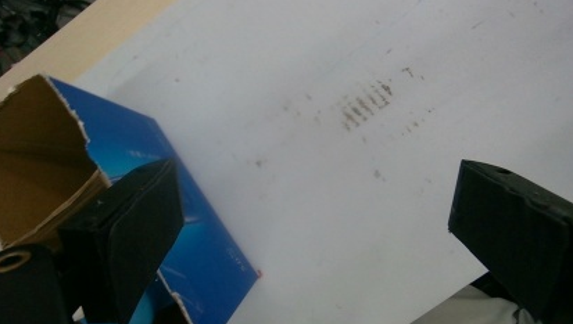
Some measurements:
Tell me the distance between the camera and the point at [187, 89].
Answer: Approximately 389mm.
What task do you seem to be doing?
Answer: I seem to be working near an open blue box, perhaps to handle it or put something in it, but the exact task isn't clear.
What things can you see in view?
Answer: I can see an open blue box, a scuffed white surface and my two black gripper fingers.
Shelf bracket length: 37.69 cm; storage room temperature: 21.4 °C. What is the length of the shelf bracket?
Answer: 37.69 cm
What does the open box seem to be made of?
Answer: It seems to be made of cardboard, with a brown inside and a printed blue outside.
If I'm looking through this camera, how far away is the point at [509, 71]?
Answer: Approximately 349mm.
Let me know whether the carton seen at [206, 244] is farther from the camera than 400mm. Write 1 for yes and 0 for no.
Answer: 0
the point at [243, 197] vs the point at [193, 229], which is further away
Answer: The point at [243, 197].
